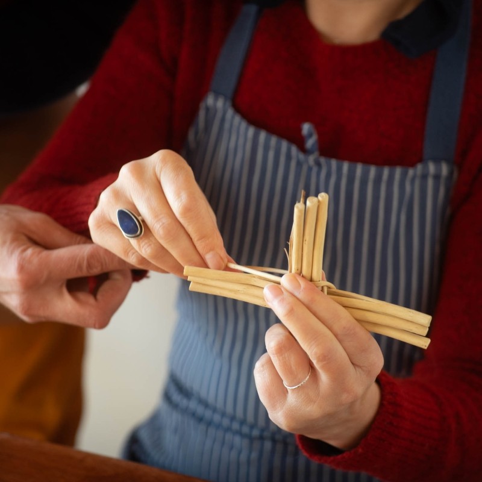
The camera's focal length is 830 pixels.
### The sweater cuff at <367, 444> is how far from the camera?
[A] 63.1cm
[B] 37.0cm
[A]

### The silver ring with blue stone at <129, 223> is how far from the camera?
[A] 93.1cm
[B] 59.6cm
[B]

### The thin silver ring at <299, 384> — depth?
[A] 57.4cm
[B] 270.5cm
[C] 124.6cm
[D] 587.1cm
[A]

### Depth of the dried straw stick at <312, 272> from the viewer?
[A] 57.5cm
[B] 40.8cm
[A]

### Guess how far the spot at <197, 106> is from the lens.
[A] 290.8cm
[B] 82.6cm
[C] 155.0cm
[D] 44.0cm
[B]

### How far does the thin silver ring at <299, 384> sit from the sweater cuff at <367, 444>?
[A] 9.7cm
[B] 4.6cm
[A]

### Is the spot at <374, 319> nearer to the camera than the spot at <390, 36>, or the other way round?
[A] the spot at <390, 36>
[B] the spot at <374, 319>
[B]

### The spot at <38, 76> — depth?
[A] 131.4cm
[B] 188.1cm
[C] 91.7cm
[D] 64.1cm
[C]

